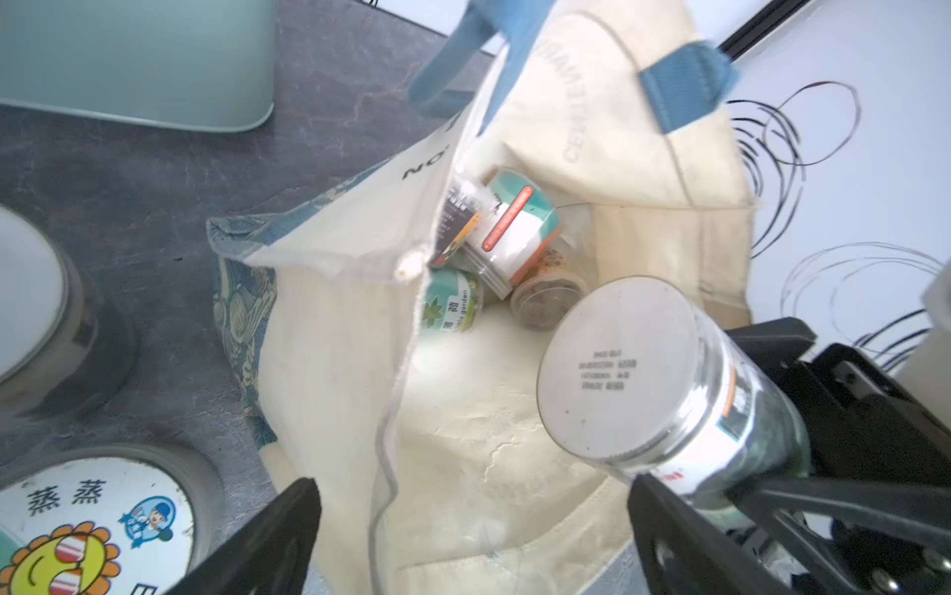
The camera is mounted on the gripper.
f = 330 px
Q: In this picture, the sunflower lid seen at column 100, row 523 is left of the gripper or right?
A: Pretty sure it's left.
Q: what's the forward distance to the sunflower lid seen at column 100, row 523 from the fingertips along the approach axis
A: 19 mm.
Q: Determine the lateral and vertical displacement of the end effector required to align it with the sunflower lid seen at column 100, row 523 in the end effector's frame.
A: You'd move 149 mm left and 47 mm down.
